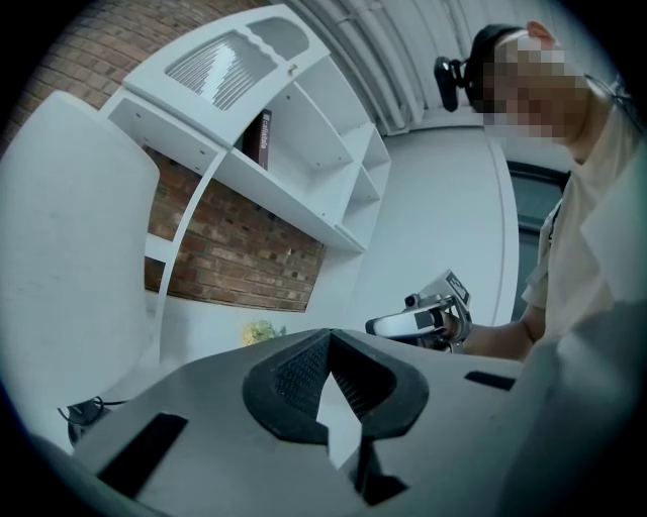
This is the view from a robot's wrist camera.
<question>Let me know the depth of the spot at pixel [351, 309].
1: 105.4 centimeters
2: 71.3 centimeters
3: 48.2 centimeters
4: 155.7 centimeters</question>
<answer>1: 105.4 centimeters</answer>
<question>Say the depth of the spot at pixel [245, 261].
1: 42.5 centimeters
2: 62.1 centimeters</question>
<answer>2: 62.1 centimeters</answer>
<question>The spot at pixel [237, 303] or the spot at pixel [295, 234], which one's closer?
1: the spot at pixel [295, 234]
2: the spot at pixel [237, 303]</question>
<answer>2: the spot at pixel [237, 303]</answer>
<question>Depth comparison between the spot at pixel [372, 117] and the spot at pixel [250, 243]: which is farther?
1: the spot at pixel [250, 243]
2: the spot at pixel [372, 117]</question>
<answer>2: the spot at pixel [372, 117]</answer>
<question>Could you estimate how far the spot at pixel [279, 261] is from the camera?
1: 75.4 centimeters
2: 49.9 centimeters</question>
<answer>1: 75.4 centimeters</answer>
